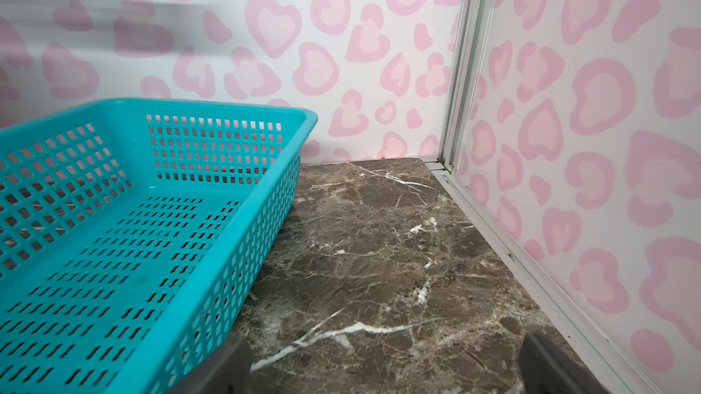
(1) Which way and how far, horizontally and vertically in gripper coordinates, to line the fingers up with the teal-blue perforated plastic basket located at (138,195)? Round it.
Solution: 31 cm to the left; 7 cm down
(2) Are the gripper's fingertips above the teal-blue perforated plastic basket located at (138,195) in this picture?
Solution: no
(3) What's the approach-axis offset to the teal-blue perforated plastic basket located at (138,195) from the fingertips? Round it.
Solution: 25 cm
